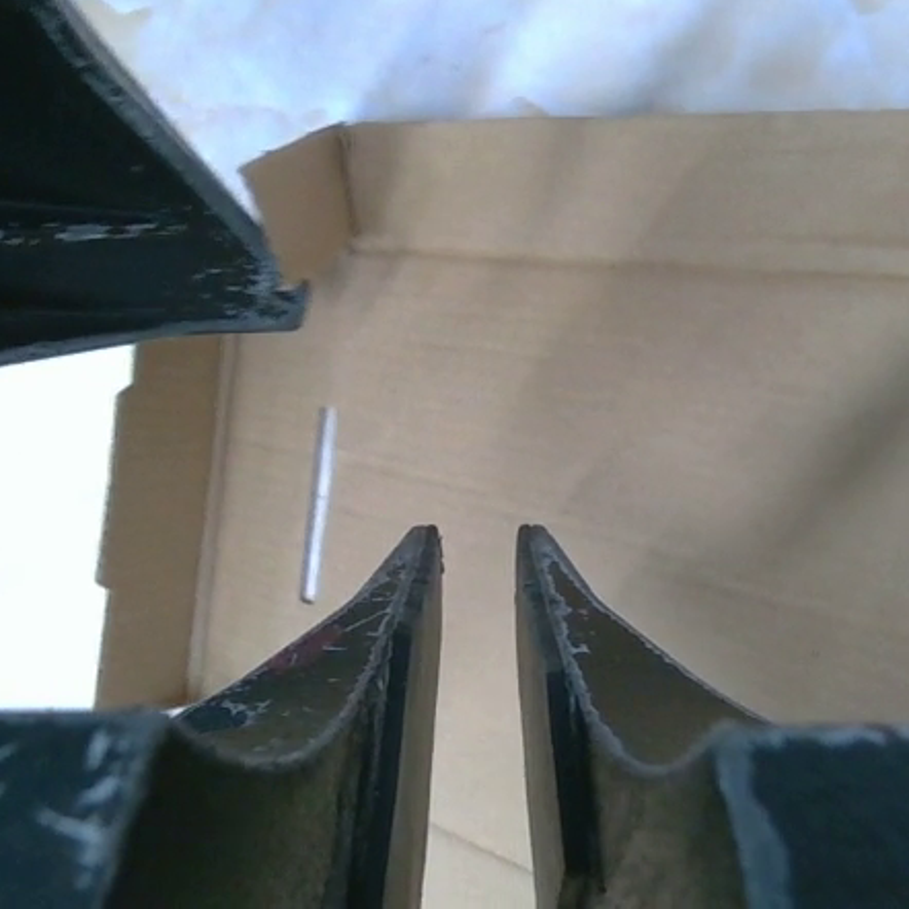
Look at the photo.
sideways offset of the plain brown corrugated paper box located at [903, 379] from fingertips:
Right by 7.9 cm
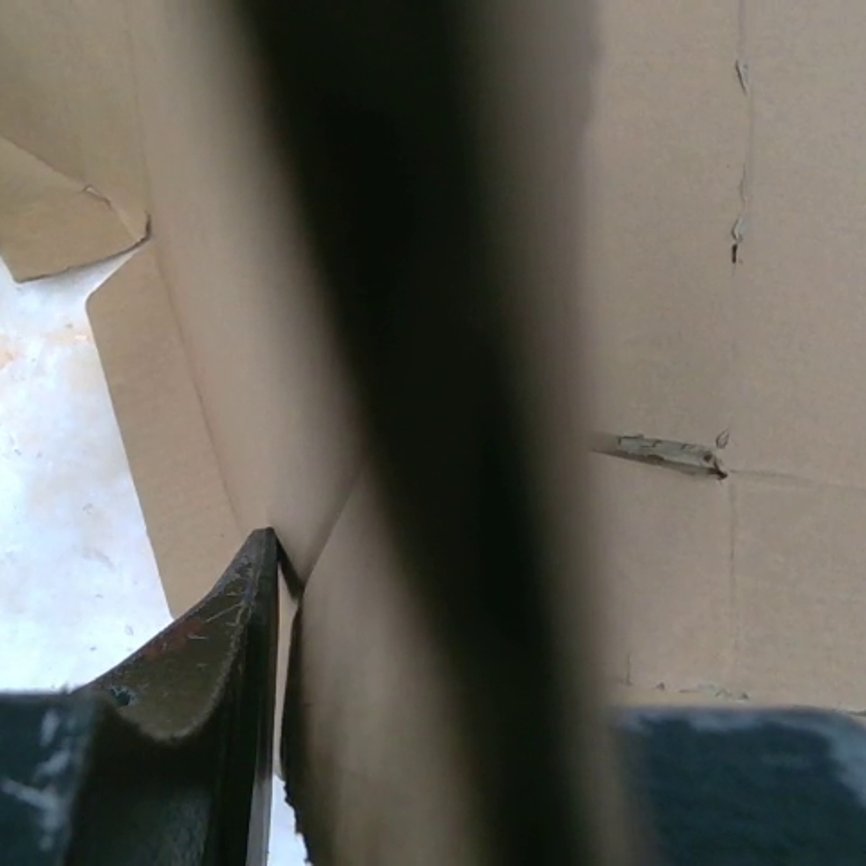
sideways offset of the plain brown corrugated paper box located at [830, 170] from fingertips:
Right by 15.5 cm
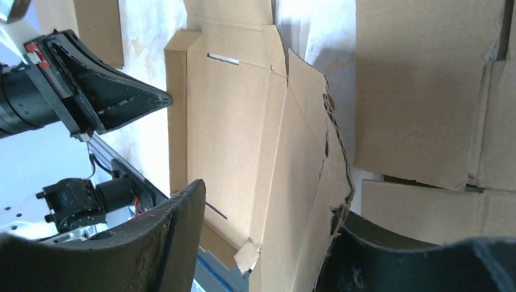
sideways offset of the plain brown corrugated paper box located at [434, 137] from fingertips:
Right by 9.2 cm
